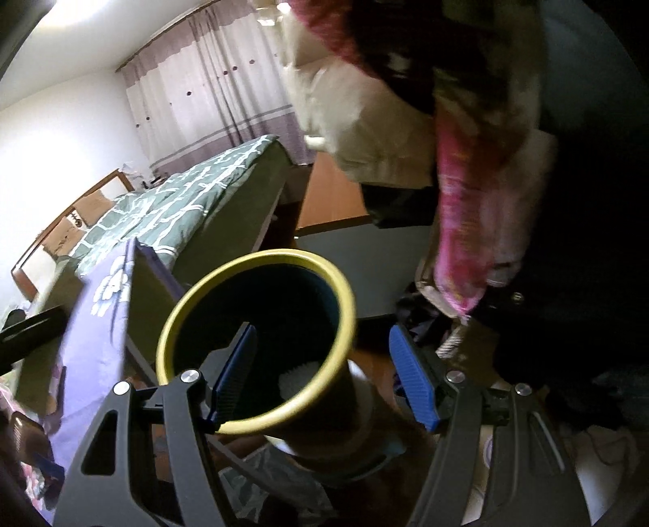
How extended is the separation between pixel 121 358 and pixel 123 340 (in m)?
0.031

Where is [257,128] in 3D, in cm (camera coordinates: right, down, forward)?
(-77.3, -163.9, 259.9)

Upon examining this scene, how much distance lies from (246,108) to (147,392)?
3.202 meters

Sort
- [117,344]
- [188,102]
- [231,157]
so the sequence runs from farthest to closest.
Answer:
1. [188,102]
2. [231,157]
3. [117,344]

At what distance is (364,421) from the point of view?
36.1 cm

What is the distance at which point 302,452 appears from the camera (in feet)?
1.098

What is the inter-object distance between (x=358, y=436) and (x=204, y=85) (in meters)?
3.496

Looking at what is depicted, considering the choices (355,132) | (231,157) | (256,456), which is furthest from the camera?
(231,157)

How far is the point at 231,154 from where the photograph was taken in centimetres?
183.5

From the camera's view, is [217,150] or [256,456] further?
[217,150]

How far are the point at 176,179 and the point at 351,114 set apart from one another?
7.528 ft

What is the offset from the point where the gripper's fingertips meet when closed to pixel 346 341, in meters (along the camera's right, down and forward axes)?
(0.020, 0.028, 0.073)

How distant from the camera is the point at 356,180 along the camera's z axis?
225 mm

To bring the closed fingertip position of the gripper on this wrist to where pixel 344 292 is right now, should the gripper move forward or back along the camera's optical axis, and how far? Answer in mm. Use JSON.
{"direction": "forward", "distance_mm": 115}

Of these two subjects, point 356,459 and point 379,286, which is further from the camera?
point 379,286

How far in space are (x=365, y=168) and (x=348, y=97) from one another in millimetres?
66

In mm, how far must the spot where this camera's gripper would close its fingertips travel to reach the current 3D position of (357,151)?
150

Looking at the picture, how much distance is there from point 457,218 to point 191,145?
11.683 ft

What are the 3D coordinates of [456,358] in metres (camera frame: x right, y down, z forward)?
(0.182, 0.126, 0.284)

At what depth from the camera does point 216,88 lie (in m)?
2.278

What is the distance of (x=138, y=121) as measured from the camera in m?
2.415

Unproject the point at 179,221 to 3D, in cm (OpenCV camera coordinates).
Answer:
(-58.8, -17.7, 89.6)

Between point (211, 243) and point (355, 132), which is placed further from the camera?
point (211, 243)

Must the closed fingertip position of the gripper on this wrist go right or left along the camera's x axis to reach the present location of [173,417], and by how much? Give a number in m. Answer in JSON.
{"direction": "left", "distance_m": 0.043}

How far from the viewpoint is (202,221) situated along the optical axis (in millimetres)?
940

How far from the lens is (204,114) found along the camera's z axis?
2498 millimetres

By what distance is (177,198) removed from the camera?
1254 millimetres
